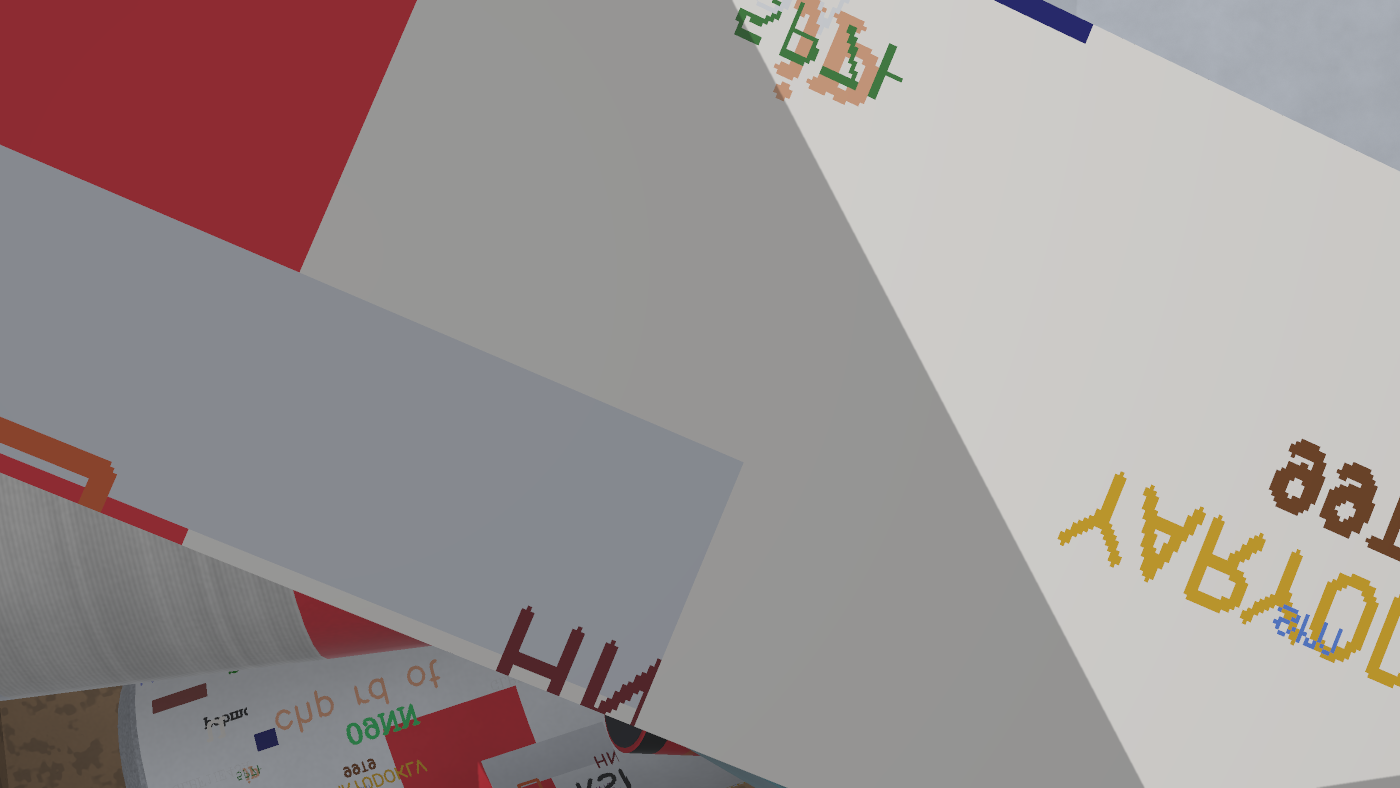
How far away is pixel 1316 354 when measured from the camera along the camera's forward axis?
18.1 centimetres

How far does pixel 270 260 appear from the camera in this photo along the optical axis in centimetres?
16.6

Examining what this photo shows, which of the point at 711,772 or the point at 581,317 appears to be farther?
the point at 711,772

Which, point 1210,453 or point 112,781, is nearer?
point 1210,453

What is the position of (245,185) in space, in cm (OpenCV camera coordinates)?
(-3.3, -1.5, 16.5)

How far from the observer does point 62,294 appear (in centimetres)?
16.3

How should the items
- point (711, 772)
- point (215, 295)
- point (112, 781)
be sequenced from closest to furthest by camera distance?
point (215, 295) < point (711, 772) < point (112, 781)

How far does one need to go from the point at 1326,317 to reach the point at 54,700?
34.1 centimetres

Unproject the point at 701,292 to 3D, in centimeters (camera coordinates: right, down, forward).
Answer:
(0.0, -0.8, 17.2)

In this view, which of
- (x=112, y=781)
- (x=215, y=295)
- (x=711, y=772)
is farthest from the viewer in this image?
(x=112, y=781)

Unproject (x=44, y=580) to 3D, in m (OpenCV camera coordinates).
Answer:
(-0.085, 0.024, 0.294)

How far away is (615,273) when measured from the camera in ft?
0.560

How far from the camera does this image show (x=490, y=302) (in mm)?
169

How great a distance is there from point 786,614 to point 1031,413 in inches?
0.98

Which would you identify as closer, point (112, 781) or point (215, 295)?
point (215, 295)

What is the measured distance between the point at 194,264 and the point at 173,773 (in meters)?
0.203

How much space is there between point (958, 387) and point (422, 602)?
0.044 metres

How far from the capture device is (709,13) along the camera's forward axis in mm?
172

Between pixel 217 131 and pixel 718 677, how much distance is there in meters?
0.055

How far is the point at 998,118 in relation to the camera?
176 millimetres

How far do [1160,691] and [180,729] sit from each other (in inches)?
8.31

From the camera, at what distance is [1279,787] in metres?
0.181

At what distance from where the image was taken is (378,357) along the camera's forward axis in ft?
0.549
